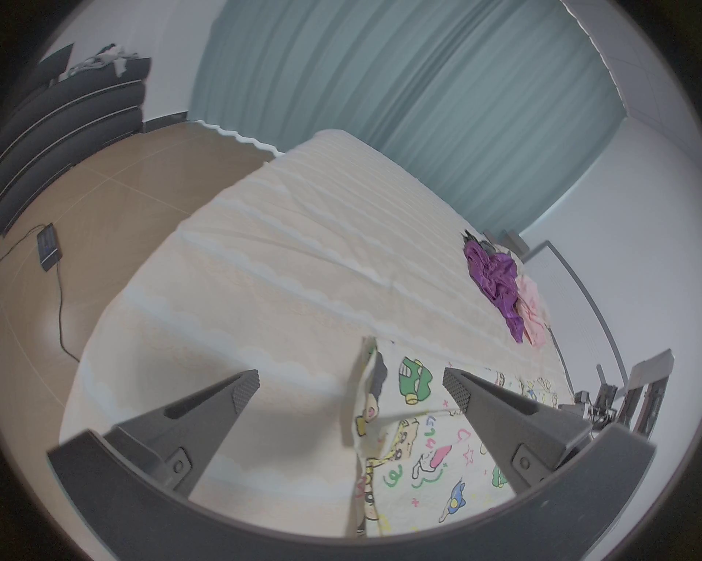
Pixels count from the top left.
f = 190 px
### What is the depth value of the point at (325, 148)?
~53.6 cm.

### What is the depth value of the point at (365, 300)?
~22.0 cm.

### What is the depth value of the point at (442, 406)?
~16.7 cm.

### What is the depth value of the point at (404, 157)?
~123.4 cm.

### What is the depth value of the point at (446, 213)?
~90.9 cm.

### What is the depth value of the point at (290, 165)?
~34.5 cm.

